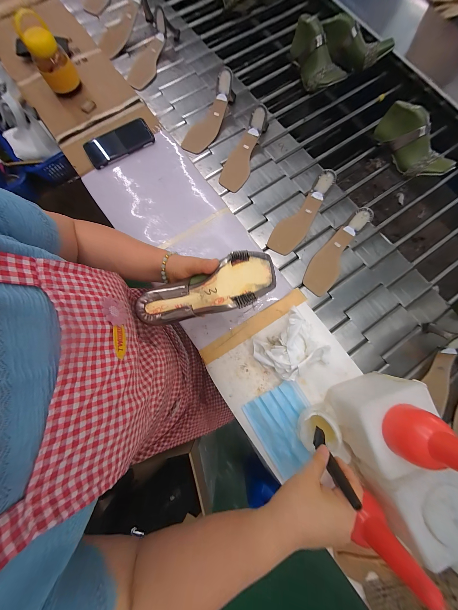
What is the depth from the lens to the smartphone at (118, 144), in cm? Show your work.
Edges: (88, 157), (149, 128)
Real size across the view ≈ 17.0 cm
Size in the image = √((149 − 88)² + (157 − 128)²) = 68 px
Focal length ≈ 200 px
Distance from the camera = focal length × real size ÷ size in the image = 200 × 17.0 ÷ 68 = 50.0 cm
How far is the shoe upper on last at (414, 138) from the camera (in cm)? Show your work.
Edges: (394, 102), (446, 173)
Real size across the view ≈ 23.1 cm
Size in the image = √((446 − 394)² + (173 − 102)²) = 88 px
Distance from the camera = focal length × real size ÷ size in the image = 200 × 23.1 ÷ 88 = 52.5 cm
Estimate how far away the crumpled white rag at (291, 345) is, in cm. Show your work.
Edges: (260, 363), (310, 325)
Real size across the view ≈ 12.1 cm
Size in the image = √((310 − 260)² + (363 − 325)²) = 63 px
Distance from the camera = focal length × real size ÷ size in the image = 200 × 12.1 ÷ 63 = 38.4 cm
